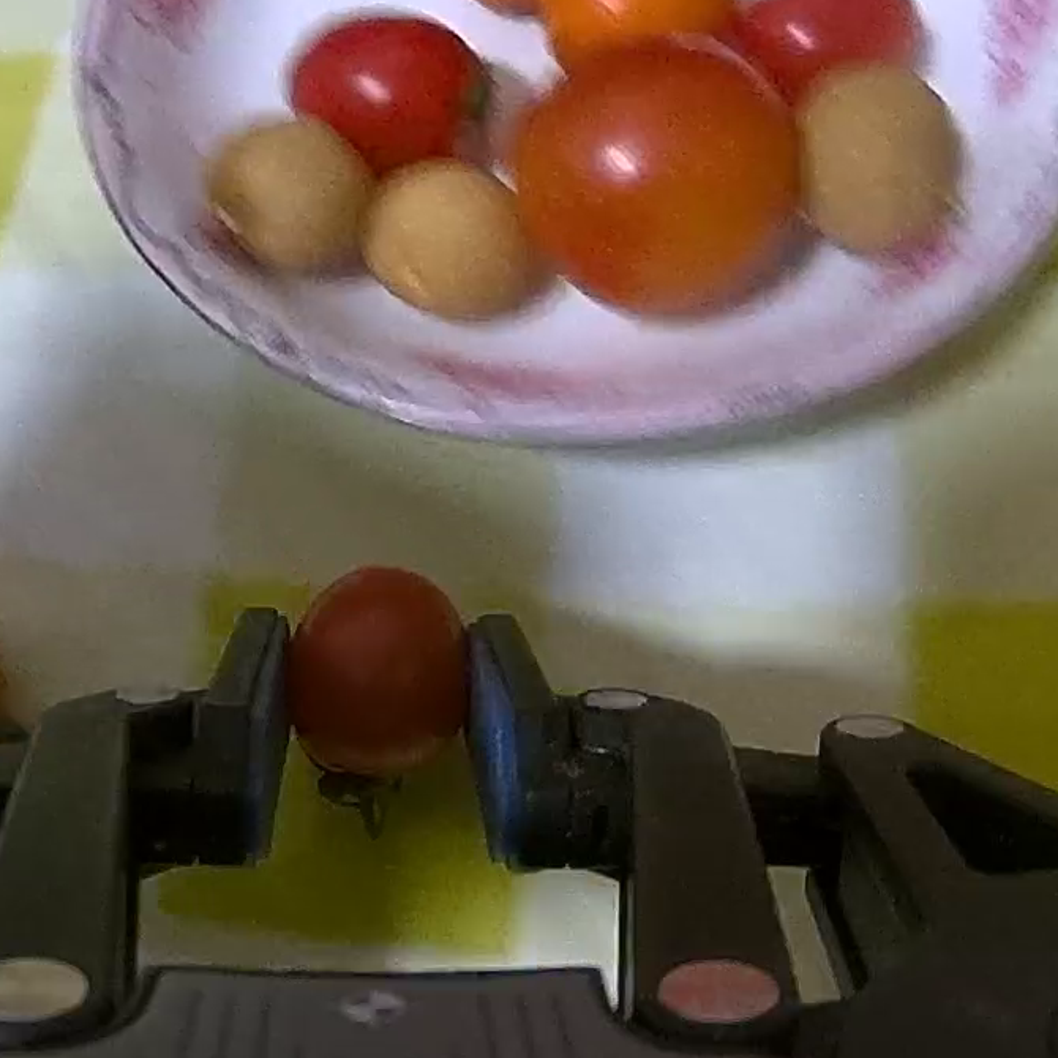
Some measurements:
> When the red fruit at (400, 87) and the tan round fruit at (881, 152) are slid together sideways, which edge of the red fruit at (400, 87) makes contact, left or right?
right
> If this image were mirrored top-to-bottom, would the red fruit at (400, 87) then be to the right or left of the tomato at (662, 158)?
left
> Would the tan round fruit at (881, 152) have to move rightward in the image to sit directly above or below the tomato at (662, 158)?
no
